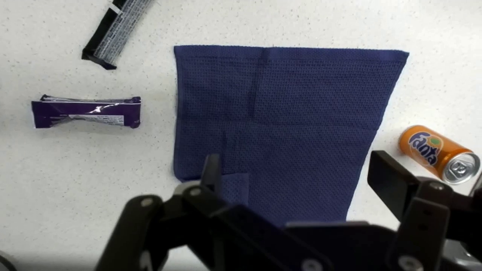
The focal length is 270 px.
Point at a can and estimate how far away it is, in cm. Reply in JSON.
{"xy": [450, 161], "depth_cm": 38.4}
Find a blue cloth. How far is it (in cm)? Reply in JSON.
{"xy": [281, 106], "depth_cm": 43.5}
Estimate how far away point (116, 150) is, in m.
0.440
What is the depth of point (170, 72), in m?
0.402
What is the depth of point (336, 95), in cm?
43.7
